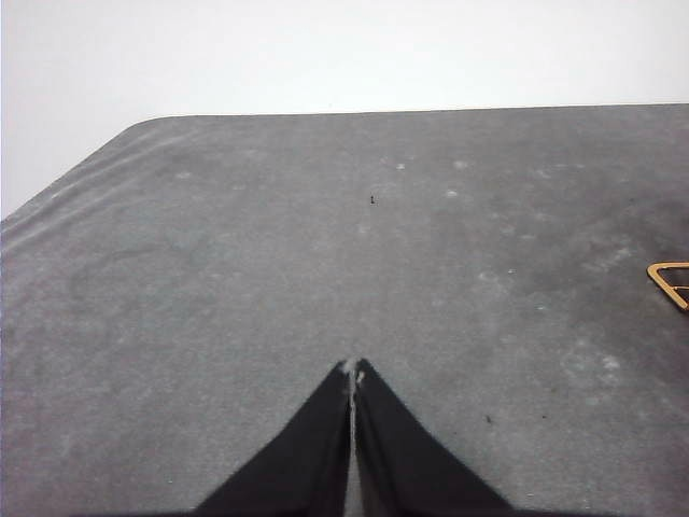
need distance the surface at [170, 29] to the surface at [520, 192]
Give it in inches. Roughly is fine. 20 inches
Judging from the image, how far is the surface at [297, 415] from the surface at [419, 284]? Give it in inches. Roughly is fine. 11 inches
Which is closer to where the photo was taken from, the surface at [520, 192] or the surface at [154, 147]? the surface at [520, 192]
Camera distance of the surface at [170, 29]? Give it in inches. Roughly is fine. 26 inches
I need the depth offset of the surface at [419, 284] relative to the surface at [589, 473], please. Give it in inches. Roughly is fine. 5 inches
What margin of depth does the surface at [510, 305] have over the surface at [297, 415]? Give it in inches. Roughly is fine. 9 inches
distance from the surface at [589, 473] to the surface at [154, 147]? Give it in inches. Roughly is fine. 24 inches
